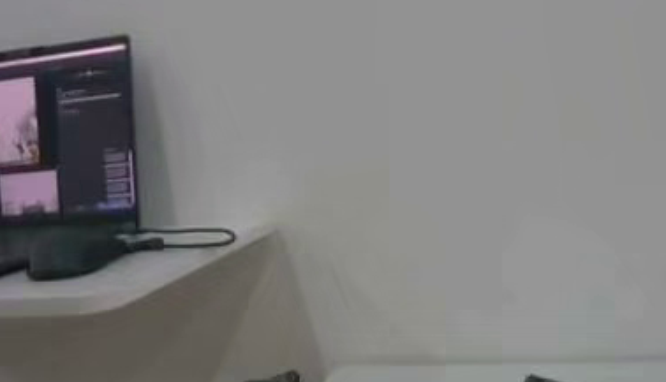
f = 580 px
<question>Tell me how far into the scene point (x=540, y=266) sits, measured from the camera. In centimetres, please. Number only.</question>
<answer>69.0</answer>
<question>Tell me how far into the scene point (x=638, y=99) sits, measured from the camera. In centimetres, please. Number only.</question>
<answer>64.2</answer>
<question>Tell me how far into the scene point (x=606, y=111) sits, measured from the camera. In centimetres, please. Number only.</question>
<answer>65.3</answer>
